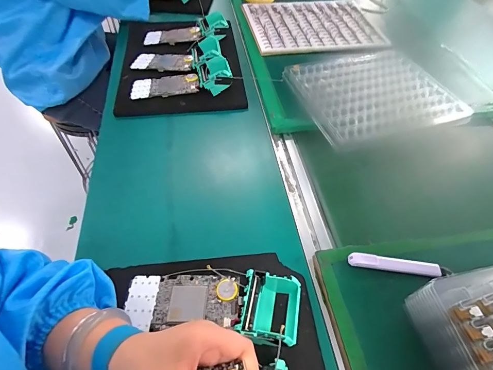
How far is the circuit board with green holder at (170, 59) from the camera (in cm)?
64.6
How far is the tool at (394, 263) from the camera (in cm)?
37.1
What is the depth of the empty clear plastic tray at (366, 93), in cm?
59.2
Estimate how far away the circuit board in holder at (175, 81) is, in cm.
58.8
